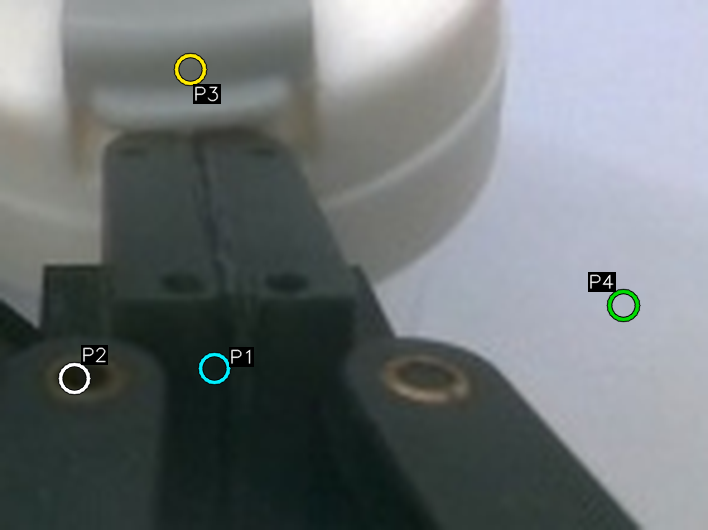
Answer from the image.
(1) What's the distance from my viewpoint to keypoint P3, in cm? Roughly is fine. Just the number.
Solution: 9
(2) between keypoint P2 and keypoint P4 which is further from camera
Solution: keypoint P4
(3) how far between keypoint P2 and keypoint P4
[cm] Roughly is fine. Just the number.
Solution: 19
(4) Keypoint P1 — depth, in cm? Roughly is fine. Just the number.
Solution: 8
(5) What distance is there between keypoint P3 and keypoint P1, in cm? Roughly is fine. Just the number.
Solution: 3
